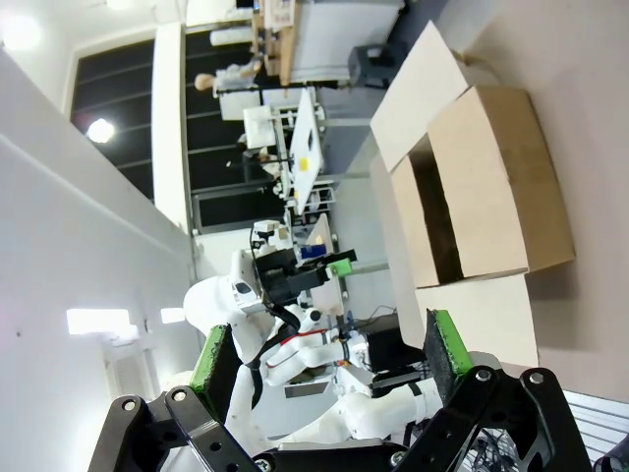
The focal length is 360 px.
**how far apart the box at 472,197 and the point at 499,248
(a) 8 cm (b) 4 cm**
a

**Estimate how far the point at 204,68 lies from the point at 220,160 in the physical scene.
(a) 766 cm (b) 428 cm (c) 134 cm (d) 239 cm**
c

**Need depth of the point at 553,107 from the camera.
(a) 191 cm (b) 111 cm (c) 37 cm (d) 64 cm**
c

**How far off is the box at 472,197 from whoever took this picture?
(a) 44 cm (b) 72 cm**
a

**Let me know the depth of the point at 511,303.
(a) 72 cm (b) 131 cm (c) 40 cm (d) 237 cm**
c

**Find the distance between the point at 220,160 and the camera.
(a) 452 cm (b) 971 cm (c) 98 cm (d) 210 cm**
a

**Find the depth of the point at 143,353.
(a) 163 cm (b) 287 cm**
b

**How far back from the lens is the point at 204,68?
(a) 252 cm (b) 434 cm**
b

